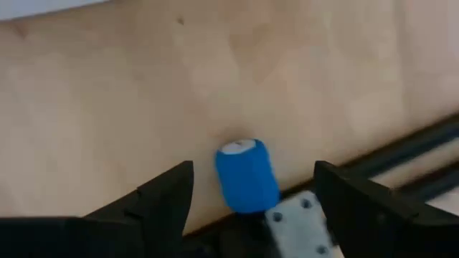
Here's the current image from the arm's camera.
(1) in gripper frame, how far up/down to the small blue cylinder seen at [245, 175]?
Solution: 4.7 cm down
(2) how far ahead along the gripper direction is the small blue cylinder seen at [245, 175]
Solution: around 7.1 cm
